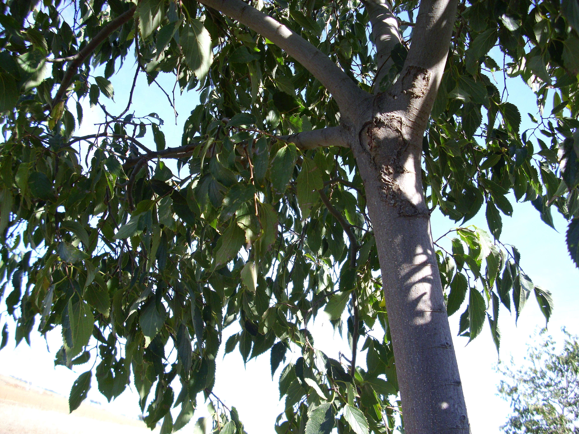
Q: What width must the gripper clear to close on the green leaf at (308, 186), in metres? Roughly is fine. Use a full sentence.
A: From the image, the width of the green leaf at (308, 186) is estimated at 0.04 m.
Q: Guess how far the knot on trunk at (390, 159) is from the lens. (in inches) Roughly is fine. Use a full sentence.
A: The range from the camera to the knot on trunk at (390, 159) is 34 in.
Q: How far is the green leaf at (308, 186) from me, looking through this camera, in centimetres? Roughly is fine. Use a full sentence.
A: The z-distance from the camera to the green leaf at (308, 186) is 95 cm.
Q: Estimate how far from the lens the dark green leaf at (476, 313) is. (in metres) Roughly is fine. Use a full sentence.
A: The dark green leaf at (476, 313) lies at roughly 1.01 m from the camera.
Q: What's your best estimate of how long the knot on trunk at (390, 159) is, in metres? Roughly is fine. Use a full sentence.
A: Along its longest axis, the knot on trunk at (390, 159) measures 0.16 m.
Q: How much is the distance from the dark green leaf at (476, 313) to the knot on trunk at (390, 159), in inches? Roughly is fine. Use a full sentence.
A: The direct distance between the dark green leaf at (476, 313) and the knot on trunk at (390, 159) works out to 14 in.
